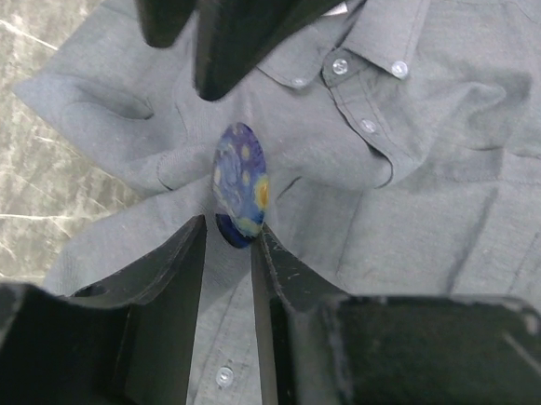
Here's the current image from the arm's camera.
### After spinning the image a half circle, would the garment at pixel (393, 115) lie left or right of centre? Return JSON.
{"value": "left"}

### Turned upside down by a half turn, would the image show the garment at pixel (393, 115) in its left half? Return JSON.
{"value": "yes"}

